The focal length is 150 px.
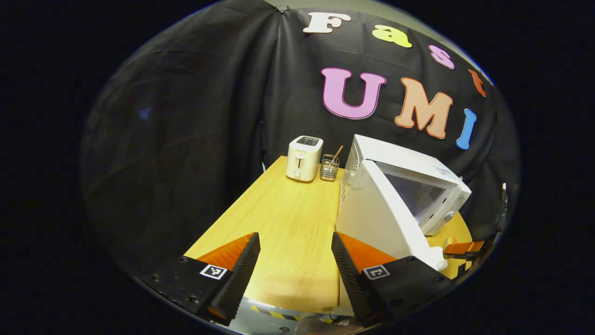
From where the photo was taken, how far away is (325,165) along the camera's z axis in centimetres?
67.6

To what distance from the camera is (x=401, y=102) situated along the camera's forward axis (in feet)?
1.672

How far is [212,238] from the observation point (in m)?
0.293

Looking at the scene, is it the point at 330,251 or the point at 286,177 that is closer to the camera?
the point at 330,251

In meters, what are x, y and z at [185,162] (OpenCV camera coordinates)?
(-0.354, -0.027, 0.374)

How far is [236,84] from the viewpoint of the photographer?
0.490 meters

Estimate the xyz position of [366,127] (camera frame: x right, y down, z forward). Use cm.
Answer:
(35.1, -24.5, 66.3)

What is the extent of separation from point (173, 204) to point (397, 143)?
991 mm

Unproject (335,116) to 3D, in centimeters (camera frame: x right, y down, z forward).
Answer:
(19.7, -31.6, 70.9)

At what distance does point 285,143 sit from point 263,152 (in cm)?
16.0

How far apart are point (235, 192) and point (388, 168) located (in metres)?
0.689

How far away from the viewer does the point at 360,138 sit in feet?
1.554

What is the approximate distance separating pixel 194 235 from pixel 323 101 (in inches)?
36.30

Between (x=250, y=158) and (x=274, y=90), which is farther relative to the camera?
(x=250, y=158)

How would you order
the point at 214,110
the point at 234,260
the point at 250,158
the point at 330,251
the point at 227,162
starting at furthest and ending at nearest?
the point at 250,158 → the point at 227,162 → the point at 214,110 → the point at 330,251 → the point at 234,260

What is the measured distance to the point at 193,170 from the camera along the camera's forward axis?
408mm

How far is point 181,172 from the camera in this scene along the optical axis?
36.4cm

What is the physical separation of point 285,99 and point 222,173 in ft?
1.771

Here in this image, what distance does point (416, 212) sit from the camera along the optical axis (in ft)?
1.279

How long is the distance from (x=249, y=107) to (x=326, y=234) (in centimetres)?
70.8

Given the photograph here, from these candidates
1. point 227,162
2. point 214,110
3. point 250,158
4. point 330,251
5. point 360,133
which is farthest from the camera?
point 250,158

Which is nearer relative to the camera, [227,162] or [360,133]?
[227,162]

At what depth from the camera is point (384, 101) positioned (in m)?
0.552
